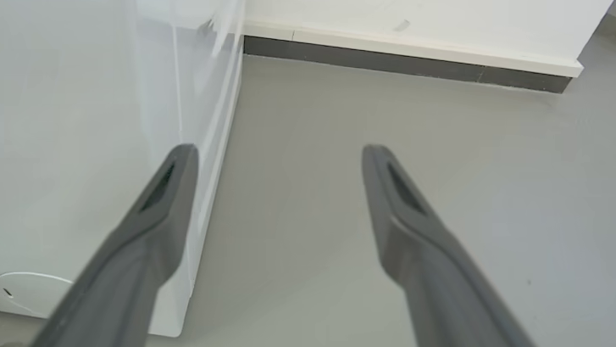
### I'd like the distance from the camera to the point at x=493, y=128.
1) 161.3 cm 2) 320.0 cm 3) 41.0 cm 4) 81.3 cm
4)

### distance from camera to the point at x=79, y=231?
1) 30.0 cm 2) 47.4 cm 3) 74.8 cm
1)

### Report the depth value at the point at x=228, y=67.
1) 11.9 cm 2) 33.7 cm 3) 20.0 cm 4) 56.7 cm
4)

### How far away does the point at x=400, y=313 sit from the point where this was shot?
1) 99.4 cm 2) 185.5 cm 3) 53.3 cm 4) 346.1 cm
3)

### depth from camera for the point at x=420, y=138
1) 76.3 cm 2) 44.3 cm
1)

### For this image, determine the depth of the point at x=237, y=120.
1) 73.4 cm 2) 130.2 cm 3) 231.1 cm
1)

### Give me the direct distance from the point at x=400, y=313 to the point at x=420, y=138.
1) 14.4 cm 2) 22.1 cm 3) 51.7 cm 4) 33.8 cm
4)

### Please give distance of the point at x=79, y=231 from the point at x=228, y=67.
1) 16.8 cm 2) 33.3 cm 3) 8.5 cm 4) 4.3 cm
2)

